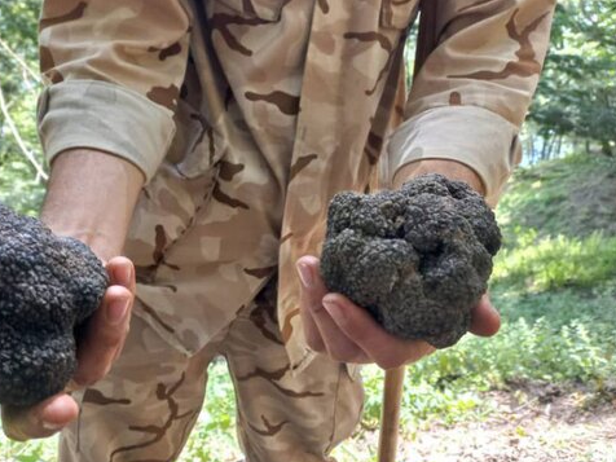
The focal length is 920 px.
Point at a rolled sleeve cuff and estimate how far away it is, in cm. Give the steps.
Location: (104, 123)
Endpoints: (39, 106), (171, 139)
Apparent span = √((171 − 39)² + (139 − 106)²) = 136 px
Actual span ≈ 11.3 cm
Depth = focal length × actual span / apparent span = 920 × 11.3 / 136 = 76.4 cm
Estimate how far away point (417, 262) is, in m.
0.729
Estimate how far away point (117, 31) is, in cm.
79.5
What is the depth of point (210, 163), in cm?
84.6
